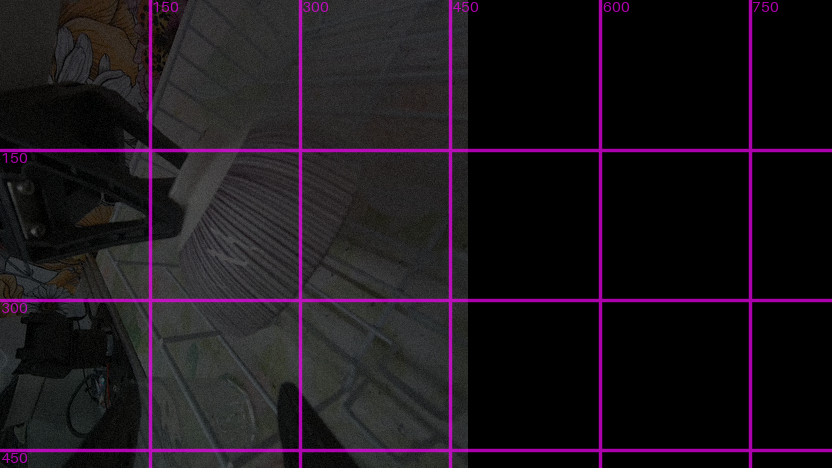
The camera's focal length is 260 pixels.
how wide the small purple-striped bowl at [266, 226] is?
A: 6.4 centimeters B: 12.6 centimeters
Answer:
A
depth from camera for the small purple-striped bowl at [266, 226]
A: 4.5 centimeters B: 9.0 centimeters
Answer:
B
